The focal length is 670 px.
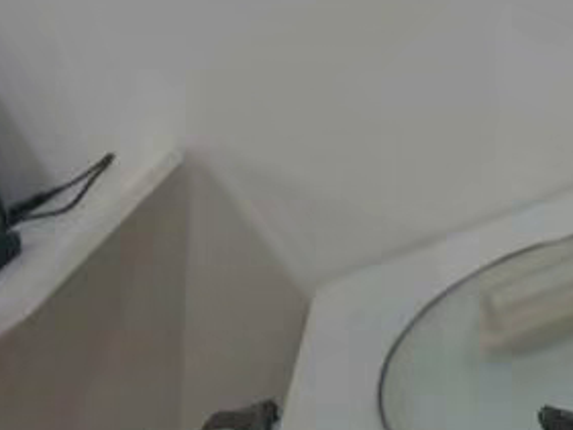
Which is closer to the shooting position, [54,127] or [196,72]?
[196,72]

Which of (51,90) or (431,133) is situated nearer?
(431,133)

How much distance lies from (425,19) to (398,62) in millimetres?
46

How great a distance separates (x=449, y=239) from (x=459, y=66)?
0.176m

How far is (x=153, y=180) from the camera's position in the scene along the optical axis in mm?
638

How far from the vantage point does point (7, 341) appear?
2.787ft

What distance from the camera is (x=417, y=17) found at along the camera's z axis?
24.46 inches

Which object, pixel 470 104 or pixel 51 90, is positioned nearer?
pixel 470 104

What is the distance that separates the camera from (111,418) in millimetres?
874

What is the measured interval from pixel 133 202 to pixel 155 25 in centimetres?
18.5

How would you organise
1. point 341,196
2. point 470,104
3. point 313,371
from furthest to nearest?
point 341,196 > point 470,104 > point 313,371

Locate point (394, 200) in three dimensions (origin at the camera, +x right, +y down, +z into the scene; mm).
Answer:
(114, -15, 696)

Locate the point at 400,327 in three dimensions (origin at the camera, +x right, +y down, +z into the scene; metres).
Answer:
(0.101, 0.098, 0.578)

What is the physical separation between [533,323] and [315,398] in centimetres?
19.4

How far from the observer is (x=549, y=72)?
617mm

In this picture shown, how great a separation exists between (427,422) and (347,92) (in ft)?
1.121

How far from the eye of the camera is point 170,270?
0.773 meters

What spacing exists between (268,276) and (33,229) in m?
0.252

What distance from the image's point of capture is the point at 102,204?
1.926 ft

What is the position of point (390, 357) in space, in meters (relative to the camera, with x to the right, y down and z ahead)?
(0.085, 0.116, 0.536)

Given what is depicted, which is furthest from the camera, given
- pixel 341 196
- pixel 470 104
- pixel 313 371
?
pixel 341 196

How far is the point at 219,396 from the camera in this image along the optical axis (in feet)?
2.743

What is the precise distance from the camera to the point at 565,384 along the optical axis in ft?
1.343
